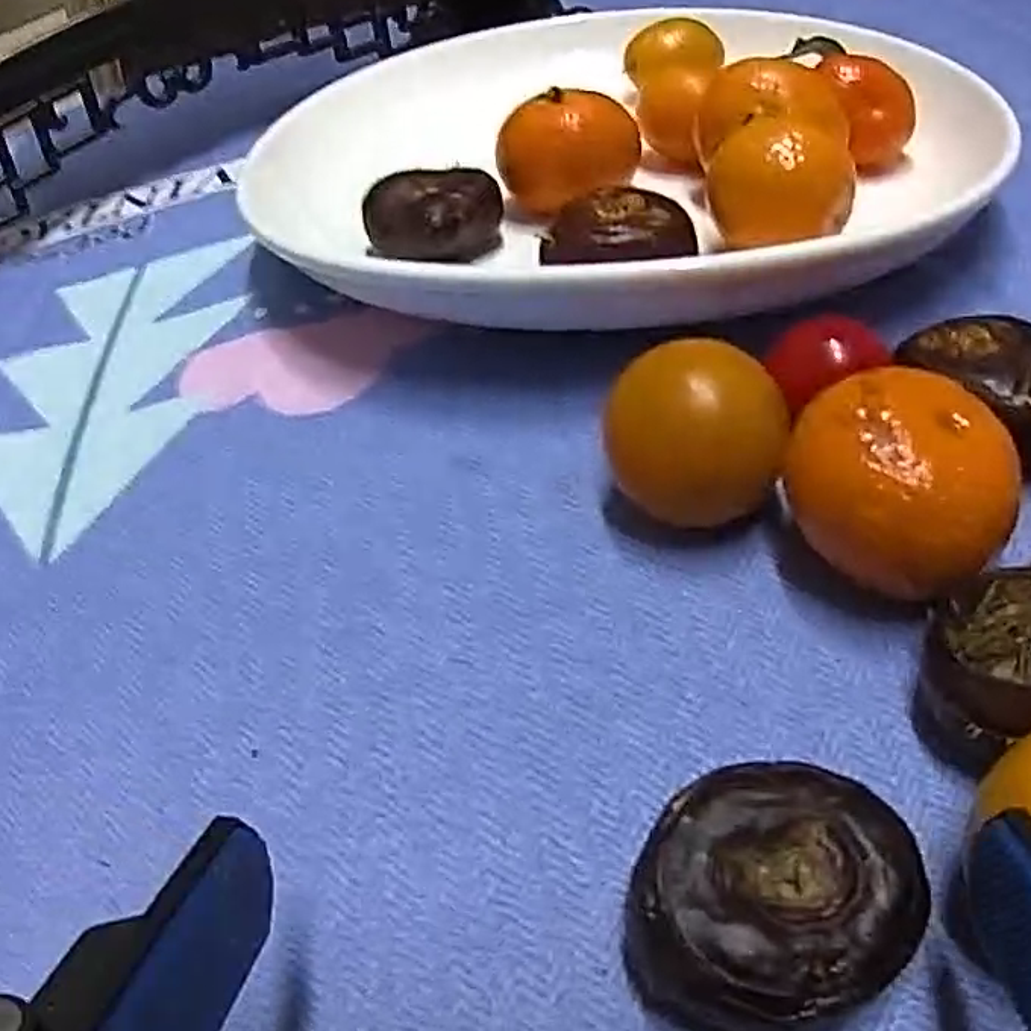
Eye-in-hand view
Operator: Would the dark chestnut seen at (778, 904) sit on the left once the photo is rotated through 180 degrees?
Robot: yes
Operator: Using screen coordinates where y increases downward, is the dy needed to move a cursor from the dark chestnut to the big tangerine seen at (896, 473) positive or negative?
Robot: negative
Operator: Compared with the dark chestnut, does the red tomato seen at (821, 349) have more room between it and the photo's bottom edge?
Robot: yes
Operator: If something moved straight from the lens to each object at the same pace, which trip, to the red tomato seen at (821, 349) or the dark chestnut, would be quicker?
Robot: the dark chestnut
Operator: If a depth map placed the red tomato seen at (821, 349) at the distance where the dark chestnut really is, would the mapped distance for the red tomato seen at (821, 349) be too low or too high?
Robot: too low
